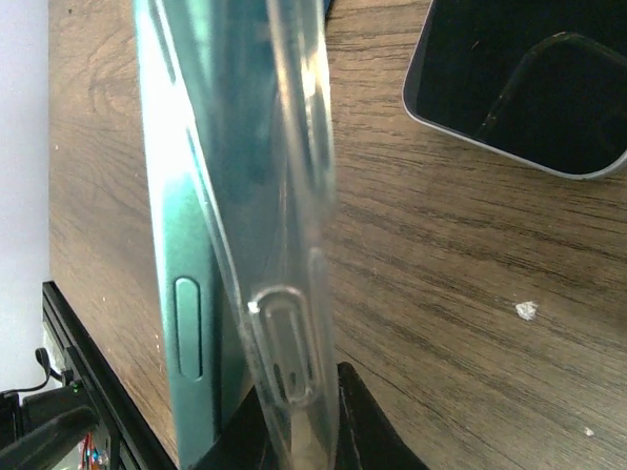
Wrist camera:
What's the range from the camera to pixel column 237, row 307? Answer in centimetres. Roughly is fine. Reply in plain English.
The depth of pixel column 237, row 307 is 6 cm.
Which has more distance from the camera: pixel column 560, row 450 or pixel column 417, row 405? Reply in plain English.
Of pixel column 417, row 405 and pixel column 560, row 450, the one with the larger depth is pixel column 417, row 405.
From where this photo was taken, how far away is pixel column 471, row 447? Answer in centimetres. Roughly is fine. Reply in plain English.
As far as I can tell, pixel column 471, row 447 is 14 cm from the camera.
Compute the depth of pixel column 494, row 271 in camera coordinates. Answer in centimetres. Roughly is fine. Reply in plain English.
In this image, the depth of pixel column 494, row 271 is roughly 13 cm.
